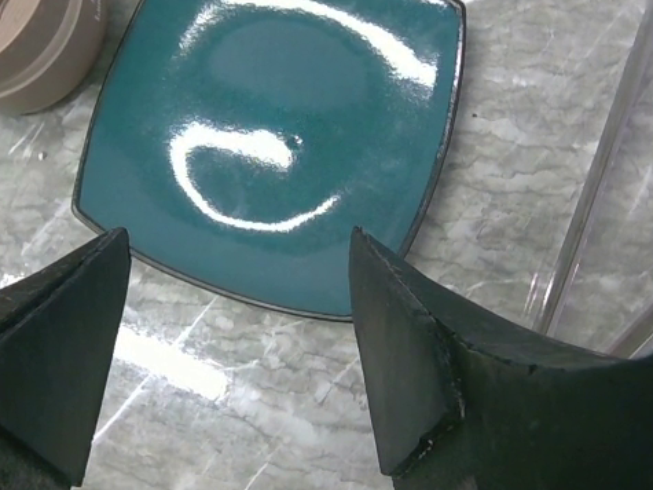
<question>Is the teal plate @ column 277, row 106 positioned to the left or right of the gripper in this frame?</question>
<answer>right</answer>
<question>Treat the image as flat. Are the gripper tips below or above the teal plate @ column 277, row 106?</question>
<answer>Below.</answer>
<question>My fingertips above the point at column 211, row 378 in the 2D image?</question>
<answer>Yes.</answer>
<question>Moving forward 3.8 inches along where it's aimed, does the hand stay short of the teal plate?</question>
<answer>Yes.</answer>
